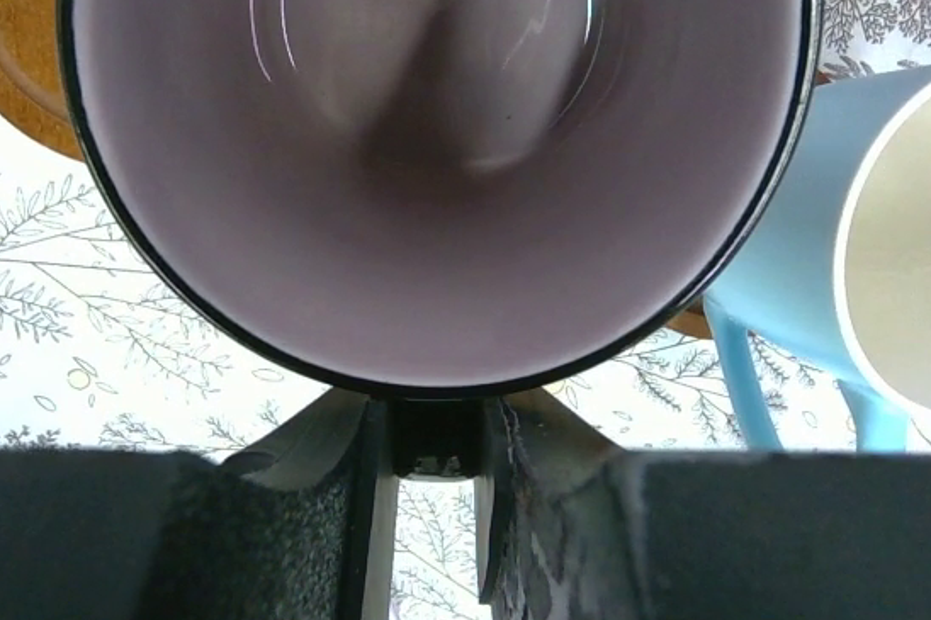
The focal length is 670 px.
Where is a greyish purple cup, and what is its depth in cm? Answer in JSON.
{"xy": [437, 111], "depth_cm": 14.5}
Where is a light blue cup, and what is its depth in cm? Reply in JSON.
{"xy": [792, 286], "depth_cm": 15.6}
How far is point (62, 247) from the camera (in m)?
0.221
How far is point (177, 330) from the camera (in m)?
0.230
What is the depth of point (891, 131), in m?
0.136
